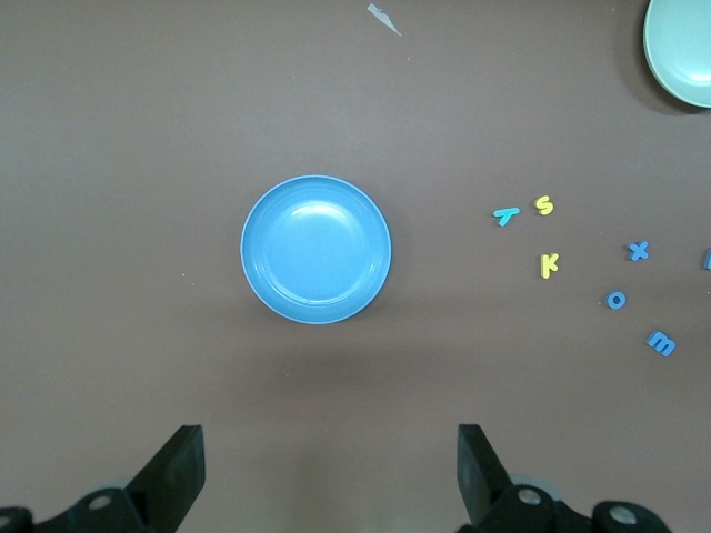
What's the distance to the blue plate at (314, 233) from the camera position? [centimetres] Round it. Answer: around 58 cm
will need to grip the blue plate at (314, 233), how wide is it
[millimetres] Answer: around 196 mm
